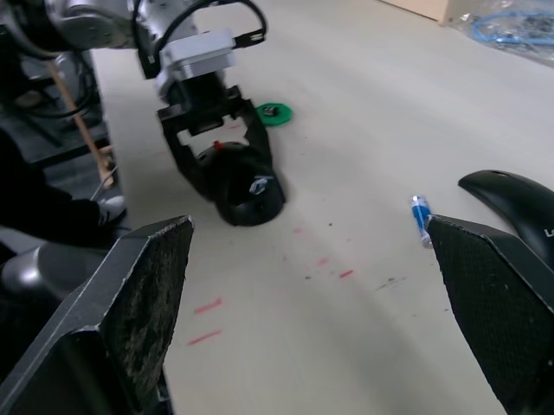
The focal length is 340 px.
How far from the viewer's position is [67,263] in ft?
1.343

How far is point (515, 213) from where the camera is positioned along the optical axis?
252 mm

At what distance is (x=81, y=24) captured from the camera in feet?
0.995

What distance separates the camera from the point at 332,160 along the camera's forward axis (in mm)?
329

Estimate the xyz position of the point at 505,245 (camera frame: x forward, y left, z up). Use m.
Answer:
(0.072, -0.050, -0.009)

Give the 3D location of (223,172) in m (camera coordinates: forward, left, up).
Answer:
(0.286, 0.043, 0.026)

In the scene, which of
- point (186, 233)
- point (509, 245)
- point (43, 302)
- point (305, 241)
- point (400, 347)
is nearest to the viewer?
point (509, 245)

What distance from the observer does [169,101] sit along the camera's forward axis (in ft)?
0.991

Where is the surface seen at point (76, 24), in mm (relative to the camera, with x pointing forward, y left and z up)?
(303, 180, 163)

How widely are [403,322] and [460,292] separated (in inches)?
5.46

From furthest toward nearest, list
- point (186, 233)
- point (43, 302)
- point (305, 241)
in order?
point (43, 302), point (305, 241), point (186, 233)

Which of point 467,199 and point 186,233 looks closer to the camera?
point 186,233

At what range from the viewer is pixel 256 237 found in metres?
0.267

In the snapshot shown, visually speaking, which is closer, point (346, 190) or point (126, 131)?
point (346, 190)

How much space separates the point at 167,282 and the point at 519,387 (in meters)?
0.077

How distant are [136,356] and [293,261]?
188mm

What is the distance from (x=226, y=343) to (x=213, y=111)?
7.52 inches

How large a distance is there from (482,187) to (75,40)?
1.296ft

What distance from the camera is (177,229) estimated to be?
86 mm

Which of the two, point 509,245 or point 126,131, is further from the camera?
point 126,131

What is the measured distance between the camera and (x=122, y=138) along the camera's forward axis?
1.251ft

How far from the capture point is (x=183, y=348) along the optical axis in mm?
206

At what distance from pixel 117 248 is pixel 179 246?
2.1cm
